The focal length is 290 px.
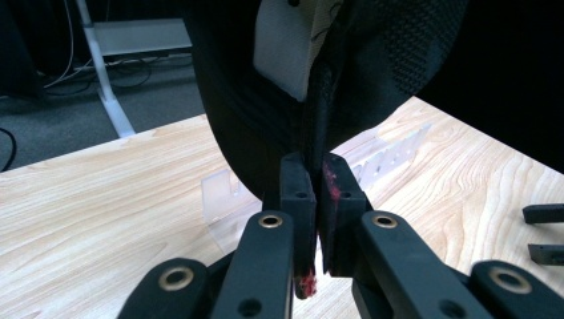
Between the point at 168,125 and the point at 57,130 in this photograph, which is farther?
the point at 57,130

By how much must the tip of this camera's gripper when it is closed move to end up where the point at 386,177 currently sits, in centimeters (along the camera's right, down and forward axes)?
(12.9, 1.6, 27.0)

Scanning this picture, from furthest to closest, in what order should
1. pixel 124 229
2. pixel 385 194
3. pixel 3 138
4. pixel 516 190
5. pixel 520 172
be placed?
1. pixel 3 138
2. pixel 520 172
3. pixel 516 190
4. pixel 385 194
5. pixel 124 229

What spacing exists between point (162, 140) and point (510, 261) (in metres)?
0.431

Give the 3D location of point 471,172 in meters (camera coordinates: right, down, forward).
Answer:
(0.275, 0.018, 0.417)

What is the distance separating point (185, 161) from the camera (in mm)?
357

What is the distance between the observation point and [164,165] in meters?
0.346

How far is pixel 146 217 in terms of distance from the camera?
289 mm

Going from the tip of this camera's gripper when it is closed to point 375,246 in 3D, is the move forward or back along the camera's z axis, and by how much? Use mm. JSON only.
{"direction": "back", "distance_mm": 50}

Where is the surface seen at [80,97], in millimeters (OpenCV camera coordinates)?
(-1041, -321, 1477)

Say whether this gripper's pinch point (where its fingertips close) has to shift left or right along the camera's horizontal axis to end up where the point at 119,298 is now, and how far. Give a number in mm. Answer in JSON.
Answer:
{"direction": "left", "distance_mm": 141}

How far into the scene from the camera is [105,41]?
137.0cm

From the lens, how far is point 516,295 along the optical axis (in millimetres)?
51

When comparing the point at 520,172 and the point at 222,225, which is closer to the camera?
the point at 222,225

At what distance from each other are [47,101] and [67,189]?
4.914 feet

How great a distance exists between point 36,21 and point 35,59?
0.672 ft

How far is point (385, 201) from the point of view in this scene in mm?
350

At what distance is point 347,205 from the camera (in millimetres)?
79

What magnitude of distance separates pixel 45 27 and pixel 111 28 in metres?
0.336

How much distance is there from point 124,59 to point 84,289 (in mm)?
1826

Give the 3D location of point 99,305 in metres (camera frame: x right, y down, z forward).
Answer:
(-0.144, 0.114, 0.225)

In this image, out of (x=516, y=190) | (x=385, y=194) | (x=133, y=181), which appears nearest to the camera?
(x=133, y=181)

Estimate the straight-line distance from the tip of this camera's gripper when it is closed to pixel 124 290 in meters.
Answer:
0.210

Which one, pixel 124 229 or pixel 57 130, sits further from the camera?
pixel 57 130

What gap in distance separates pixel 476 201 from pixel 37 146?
4.965 ft

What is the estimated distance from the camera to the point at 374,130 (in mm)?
462

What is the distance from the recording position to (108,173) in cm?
32.5
